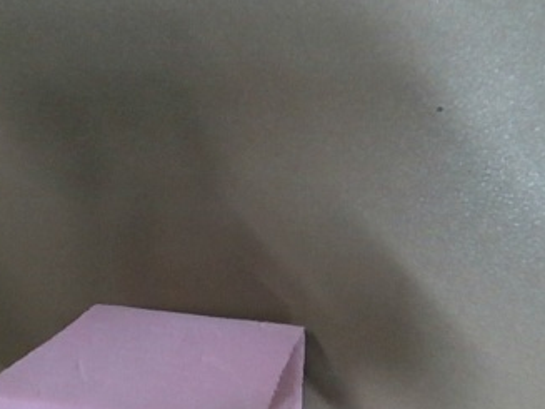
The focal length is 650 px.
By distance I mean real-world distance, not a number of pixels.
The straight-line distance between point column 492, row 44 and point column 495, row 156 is 2.7 centimeters.
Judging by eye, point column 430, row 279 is 17.1 centimeters from the camera.
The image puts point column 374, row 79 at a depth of 16.3 centimeters.
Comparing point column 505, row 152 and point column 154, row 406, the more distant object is point column 505, row 152.
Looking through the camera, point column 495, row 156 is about 16.3 centimeters away.
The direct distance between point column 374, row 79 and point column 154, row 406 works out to 9.4 centimeters.
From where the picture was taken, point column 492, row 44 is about 15.9 centimeters away.
